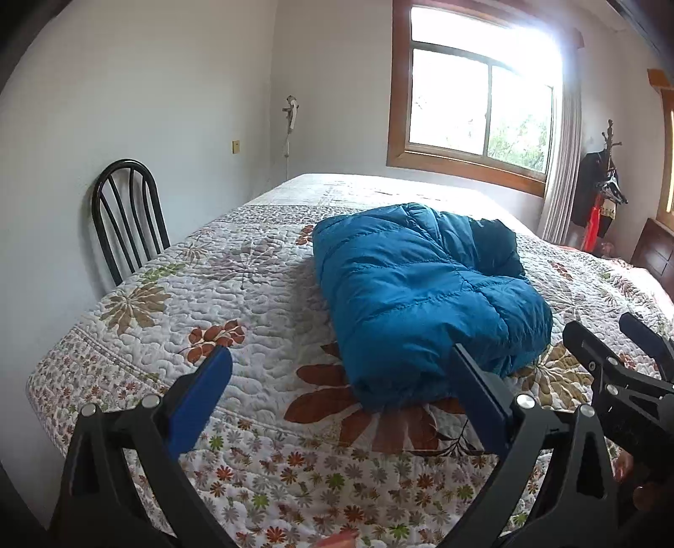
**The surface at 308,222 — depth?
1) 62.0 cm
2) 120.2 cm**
1

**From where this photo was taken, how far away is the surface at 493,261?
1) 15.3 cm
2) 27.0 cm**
2

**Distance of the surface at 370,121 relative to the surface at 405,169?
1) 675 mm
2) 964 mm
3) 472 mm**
3

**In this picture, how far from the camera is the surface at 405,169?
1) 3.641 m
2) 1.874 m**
2

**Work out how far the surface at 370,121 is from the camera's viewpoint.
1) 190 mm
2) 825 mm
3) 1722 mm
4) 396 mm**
3

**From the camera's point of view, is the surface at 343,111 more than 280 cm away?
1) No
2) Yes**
1

